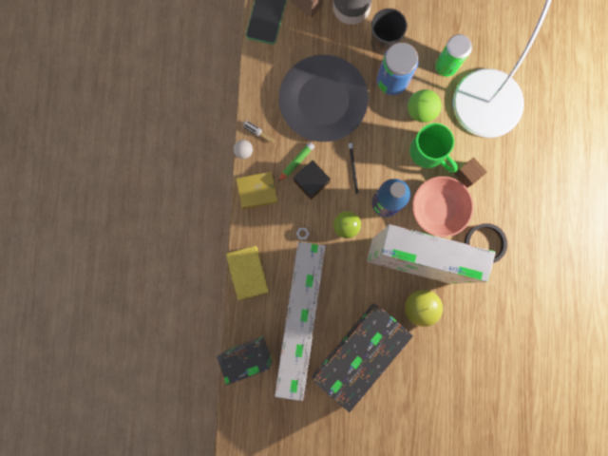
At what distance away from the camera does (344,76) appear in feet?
5.02

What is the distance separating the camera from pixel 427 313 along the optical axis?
55.69 inches

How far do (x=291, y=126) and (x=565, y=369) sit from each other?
821mm

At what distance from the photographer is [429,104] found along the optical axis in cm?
146.4

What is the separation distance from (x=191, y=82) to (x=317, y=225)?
107.5 cm

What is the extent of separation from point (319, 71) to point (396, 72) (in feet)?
0.71

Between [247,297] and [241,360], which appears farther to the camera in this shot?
[247,297]

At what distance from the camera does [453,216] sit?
150.4cm

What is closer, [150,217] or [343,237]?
[343,237]

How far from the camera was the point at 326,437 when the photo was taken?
1.46 metres

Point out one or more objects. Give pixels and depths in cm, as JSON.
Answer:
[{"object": "sponge", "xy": [247, 273], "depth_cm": 146.1}, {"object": "bowl", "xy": [443, 206], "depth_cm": 150.7}]

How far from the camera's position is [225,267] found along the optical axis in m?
2.29

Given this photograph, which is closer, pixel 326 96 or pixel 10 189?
pixel 326 96

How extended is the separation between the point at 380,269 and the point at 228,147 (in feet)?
3.31

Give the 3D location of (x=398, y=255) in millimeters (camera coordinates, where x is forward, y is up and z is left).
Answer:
(1202, -49, -172)

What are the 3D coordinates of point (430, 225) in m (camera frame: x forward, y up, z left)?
(1.494, 0.005, -0.286)

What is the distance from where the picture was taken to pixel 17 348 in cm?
225.9

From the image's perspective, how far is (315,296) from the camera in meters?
1.30
